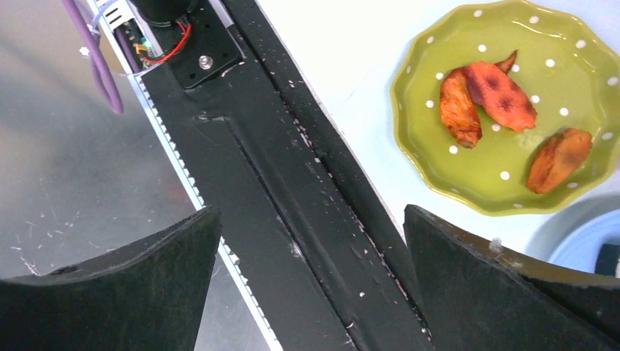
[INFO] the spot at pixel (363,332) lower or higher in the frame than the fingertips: lower
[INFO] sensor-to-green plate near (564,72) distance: 28.0 centimeters
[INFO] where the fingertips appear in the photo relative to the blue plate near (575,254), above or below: above
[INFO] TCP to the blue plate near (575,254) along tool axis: 3.5 centimeters
